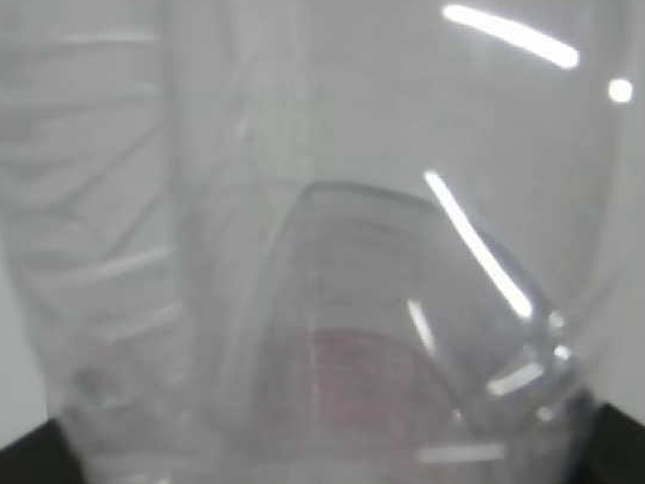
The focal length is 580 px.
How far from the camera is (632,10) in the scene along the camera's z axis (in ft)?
1.143

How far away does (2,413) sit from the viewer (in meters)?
0.379

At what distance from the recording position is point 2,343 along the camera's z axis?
385mm

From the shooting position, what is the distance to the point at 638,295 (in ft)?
1.050

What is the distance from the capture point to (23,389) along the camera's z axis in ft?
1.262
